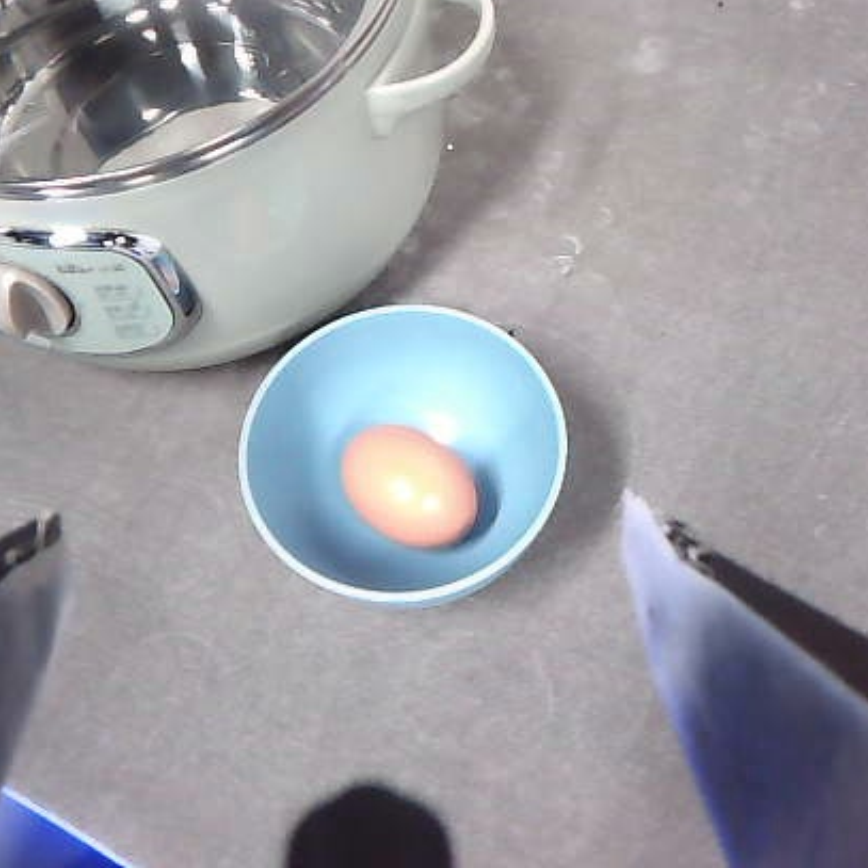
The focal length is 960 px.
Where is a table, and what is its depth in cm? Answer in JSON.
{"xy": [764, 124], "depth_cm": 47.7}
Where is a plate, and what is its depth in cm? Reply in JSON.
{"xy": [297, 487], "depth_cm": 38.0}
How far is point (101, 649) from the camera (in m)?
0.090
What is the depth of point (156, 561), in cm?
40.1
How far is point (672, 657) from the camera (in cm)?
9.3
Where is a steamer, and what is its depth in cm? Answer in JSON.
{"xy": [276, 252], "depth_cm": 37.5}
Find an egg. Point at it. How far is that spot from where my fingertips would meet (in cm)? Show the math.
Where the fingertips would meet: pixel (353, 538), depth: about 13.4 cm
Egg: pixel (406, 487), depth: about 36.3 cm
Ahead = object depth - fingertip depth = 36.3 - 13.4 = 22.9 cm
Right of the fingertips: about 2.0 cm
Down from the fingertips: about 2.5 cm
Total distance = sqrt(ahead^2 + right^2 + down^2) = sqrt(22.9^2 + 2.0^2 + 2.5^2) = 23.1 cm
